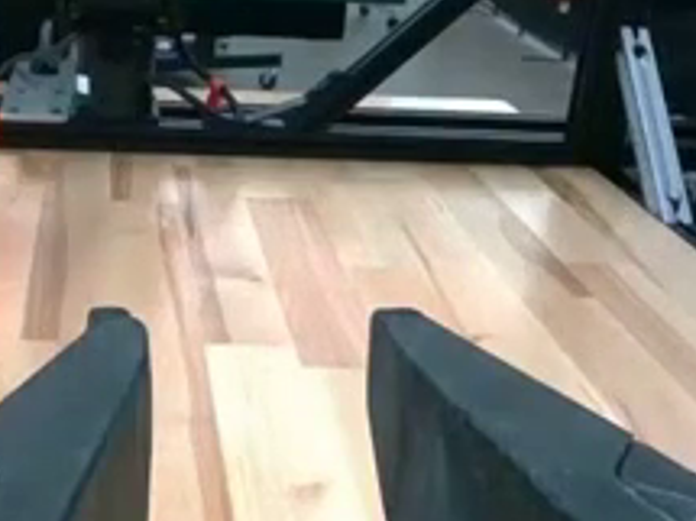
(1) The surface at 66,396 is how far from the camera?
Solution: Approximately 8.2 cm
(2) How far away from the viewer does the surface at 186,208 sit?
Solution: Approximately 65.4 cm
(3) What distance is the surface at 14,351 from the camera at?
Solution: Approximately 47.0 cm
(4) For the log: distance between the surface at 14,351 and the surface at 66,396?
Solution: Approximately 41.0 cm
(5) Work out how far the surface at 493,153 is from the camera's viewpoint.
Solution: Approximately 81.0 cm
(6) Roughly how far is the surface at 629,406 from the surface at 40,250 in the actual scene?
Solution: Approximately 31.1 cm
